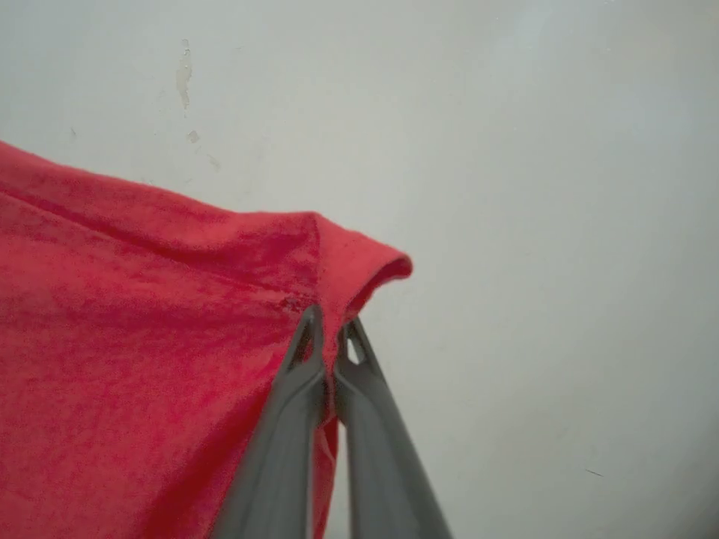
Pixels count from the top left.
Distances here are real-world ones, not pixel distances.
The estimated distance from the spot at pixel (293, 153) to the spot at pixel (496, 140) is 0.267 m.
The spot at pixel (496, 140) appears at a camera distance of 0.496 m.
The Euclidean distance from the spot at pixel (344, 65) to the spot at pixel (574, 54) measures 0.286 m.
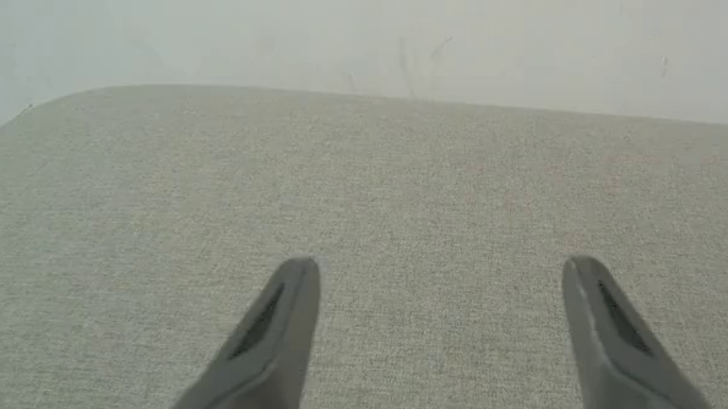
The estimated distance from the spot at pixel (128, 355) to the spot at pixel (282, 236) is 0.087 m.
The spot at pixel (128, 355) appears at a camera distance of 0.248 m.
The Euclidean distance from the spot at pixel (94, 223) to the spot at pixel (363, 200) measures 0.138 m.
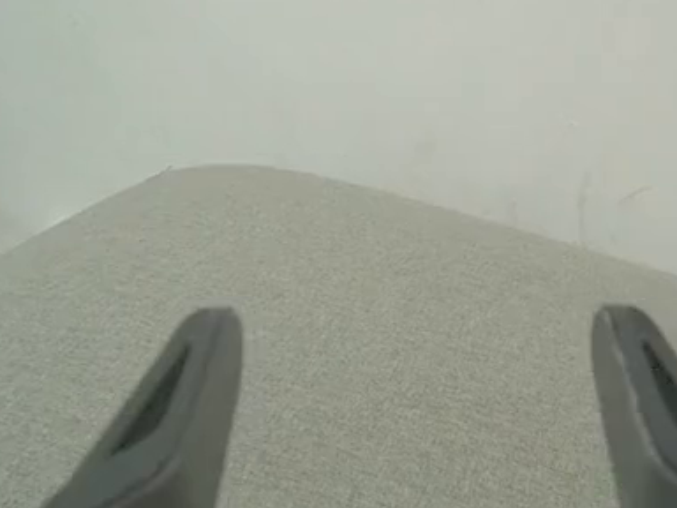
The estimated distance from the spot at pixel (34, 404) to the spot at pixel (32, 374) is 0.022 m.
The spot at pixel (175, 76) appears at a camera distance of 0.833 m.
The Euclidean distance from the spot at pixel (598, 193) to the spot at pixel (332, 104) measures 0.247 m.
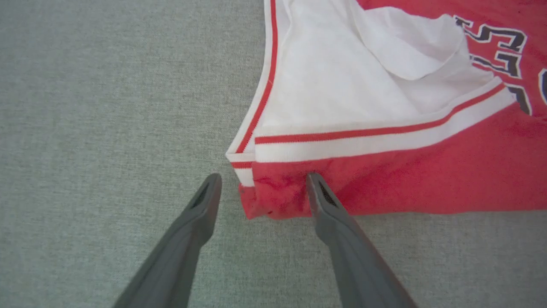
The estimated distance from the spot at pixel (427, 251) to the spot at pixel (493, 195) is 0.055 m.
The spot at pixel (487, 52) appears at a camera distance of 0.150 m.
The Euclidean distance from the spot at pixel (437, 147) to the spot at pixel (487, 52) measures 0.111 m.
